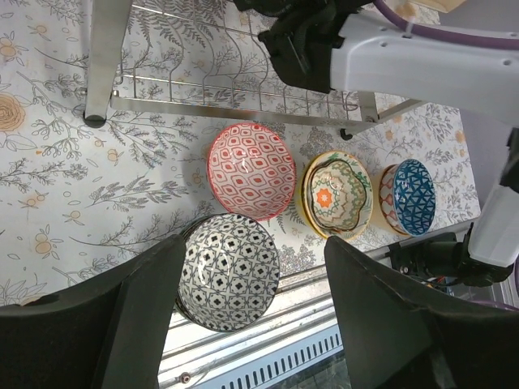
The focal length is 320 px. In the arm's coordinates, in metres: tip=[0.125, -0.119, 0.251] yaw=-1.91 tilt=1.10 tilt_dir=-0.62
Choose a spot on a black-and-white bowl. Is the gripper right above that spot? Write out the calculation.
Black-and-white bowl: pixel (229, 279)
Spot straight below the gripper: (154, 243)
Gap right in the image: about 0.077 m
Gap up in the image: about -0.041 m
Image right, in the arm's axes = (cos(yaw), sin(yaw)) = (cos(-1.91), sin(-1.91)) = (-0.333, -0.943)
Image up, in the arm's axes = (-sin(yaw), cos(yaw)) = (0.943, -0.333)
Move = gap right * image right + gap up * image up = 0.077 * (-0.333, -0.943) + (-0.041) * (0.943, -0.333) = (-0.064, -0.059) m
Target = tip + move = (0.125, -0.119) + (-0.064, -0.059) = (0.061, -0.178) m
Length of the move = sqrt((-0.064)^2 + (-0.059)^2) = 0.087 m
Lined up (within 0.02 m)? 0.087 >= 0.02, so no
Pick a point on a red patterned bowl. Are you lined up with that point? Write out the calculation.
Red patterned bowl: pixel (251, 166)
Spot straight below the gripper: (154, 243)
Gap right in the image: about 0.118 m
Gap up in the image: about 0.102 m
Image right, in the arm's axes = (cos(yaw), sin(yaw)) = (cos(-1.91), sin(-1.91)) = (-0.333, -0.943)
Image up, in the arm's axes = (-sin(yaw), cos(yaw)) = (0.943, -0.333)
Move = gap right * image right + gap up * image up = 0.118 * (-0.333, -0.943) + 0.102 * (0.943, -0.333) = (0.057, -0.145) m
Target = tip + move = (0.125, -0.119) + (0.057, -0.145) = (0.182, -0.264) m
Length of the move = sqrt(0.057^2 + (-0.145)^2) = 0.156 m
Lined up (within 0.02 m)? 0.156 >= 0.02, so no
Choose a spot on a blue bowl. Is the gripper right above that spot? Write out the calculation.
Blue bowl: pixel (413, 190)
Spot straight below the gripper: (154, 243)
Gap right in the image: about 0.394 m
Gap up in the image: about 0.089 m
Image right, in the arm's axes = (cos(yaw), sin(yaw)) = (cos(-1.91), sin(-1.91)) = (-0.333, -0.943)
Image up, in the arm's axes = (-sin(yaw), cos(yaw)) = (0.943, -0.333)
Move = gap right * image right + gap up * image up = 0.394 * (-0.333, -0.943) + 0.089 * (0.943, -0.333) = (-0.047, -0.401) m
Target = tip + move = (0.125, -0.119) + (-0.047, -0.401) = (0.078, -0.520) m
Length of the move = sqrt((-0.047)^2 + (-0.401)^2) = 0.404 m
Lined up (within 0.02 m)? 0.404 >= 0.02, so no
